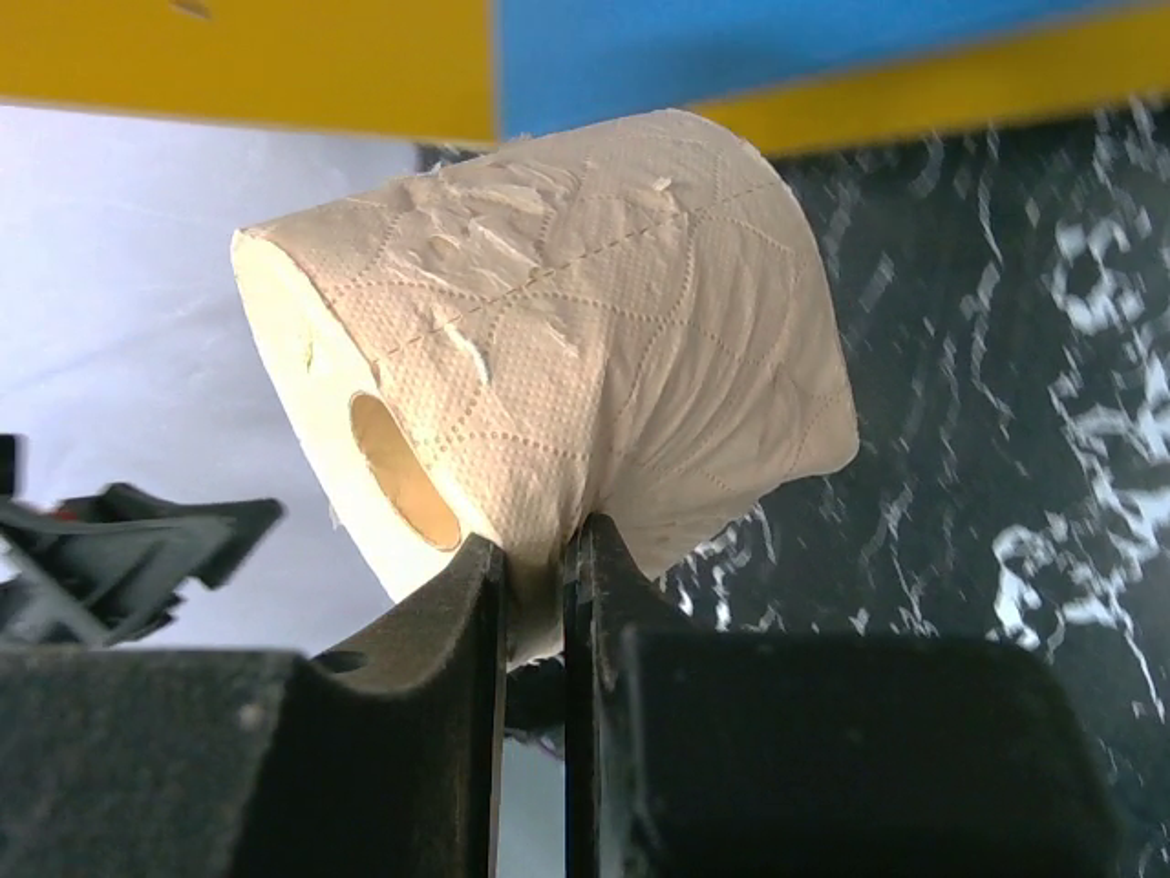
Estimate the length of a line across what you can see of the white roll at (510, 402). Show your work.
Physical size: about 13.7 cm
Edges: (315, 469), (827, 296)
Size in the image = sqrt((827 - 315)^2 + (469 - 296)^2) = 540 px
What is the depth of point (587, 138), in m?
0.160
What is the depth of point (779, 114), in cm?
37.0
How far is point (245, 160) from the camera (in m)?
0.615
